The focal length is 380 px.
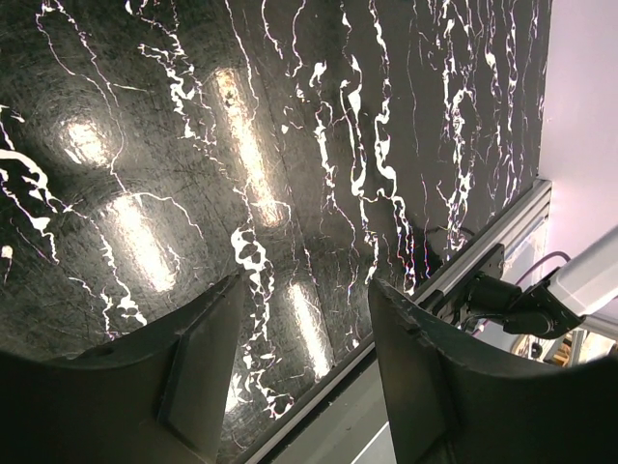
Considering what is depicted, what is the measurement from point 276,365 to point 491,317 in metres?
0.35

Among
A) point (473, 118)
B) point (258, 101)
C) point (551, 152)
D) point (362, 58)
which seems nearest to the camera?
point (258, 101)

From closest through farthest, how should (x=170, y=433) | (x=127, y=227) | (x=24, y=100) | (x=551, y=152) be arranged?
(x=170, y=433)
(x=24, y=100)
(x=127, y=227)
(x=551, y=152)

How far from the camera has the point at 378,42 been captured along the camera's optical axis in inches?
12.88

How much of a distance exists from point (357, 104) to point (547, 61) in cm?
42.4

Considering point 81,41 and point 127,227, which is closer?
point 81,41

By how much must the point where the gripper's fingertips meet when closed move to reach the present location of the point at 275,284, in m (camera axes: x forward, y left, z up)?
(0.171, 0.028, -0.022)

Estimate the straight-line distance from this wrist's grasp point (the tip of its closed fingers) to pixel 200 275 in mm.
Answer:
144

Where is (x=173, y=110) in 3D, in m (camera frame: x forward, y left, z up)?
(0.229, 0.084, 0.076)

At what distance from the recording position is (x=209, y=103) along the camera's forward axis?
0.24 m

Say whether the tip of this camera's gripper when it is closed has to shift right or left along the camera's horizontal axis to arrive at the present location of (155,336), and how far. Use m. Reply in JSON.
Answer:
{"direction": "left", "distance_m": 0.032}

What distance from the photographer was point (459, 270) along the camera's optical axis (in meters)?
0.55

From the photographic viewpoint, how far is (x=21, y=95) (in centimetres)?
18.1

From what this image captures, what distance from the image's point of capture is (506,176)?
1.887 ft

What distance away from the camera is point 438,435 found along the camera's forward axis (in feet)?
0.23

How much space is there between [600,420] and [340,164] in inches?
12.18

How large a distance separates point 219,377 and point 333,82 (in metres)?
0.26

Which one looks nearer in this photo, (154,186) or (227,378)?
(227,378)

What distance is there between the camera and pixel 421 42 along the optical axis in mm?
365

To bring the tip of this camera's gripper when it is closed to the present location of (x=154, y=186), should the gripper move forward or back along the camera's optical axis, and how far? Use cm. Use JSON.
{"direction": "forward", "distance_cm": 8.4}

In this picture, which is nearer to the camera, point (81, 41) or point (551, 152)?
point (81, 41)

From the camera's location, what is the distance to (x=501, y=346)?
2.491ft

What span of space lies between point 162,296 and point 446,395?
0.747 feet

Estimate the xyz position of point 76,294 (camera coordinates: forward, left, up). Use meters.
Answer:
(0.219, 0.137, -0.035)

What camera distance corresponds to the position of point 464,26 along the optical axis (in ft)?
1.33

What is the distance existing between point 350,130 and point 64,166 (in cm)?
22.0

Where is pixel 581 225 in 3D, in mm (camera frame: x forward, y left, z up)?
(724, -528, 19)
